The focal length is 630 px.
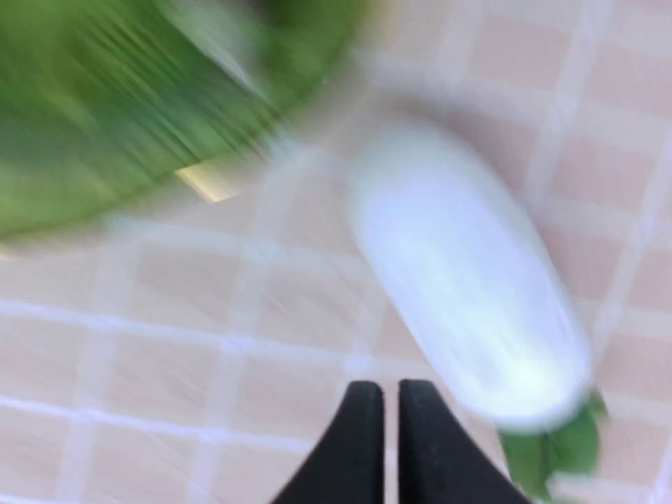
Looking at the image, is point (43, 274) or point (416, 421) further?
point (43, 274)

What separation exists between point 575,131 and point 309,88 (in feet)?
0.371

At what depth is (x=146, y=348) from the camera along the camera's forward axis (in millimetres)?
264

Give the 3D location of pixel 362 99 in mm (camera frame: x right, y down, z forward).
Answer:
(11, -61, 257)

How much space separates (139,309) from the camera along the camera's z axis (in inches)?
10.32

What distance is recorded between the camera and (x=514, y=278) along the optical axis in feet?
0.887

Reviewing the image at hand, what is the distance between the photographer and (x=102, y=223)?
0.251 metres

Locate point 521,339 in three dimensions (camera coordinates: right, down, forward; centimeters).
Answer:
(8.1, 3.8, 27.2)

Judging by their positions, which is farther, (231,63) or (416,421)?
(231,63)

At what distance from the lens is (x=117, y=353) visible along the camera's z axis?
0.866 feet

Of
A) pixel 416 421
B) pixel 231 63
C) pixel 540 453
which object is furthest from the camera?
pixel 540 453

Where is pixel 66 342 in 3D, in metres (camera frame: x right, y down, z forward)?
(-0.108, 0.037, 0.262)

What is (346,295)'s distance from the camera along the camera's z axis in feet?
0.875

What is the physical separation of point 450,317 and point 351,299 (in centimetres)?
4.4

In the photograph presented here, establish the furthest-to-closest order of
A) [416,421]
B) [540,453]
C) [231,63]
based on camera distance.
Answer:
[540,453] > [231,63] > [416,421]

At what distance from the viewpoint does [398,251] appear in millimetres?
266

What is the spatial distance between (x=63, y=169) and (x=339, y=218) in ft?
0.354

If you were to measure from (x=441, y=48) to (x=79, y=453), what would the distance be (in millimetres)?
223

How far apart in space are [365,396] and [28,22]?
0.713 ft

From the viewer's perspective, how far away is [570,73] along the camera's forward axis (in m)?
0.262

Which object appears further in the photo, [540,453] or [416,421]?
[540,453]

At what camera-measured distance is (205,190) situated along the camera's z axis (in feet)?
0.848

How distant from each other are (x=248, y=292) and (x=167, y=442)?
0.073 metres
